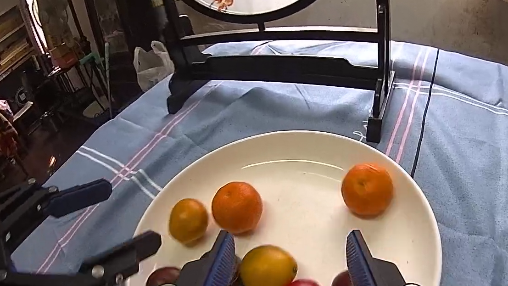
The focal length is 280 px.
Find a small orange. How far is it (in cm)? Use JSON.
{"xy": [367, 187], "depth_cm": 22.3}
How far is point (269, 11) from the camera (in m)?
0.340
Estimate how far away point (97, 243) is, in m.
0.255
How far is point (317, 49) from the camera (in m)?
0.512
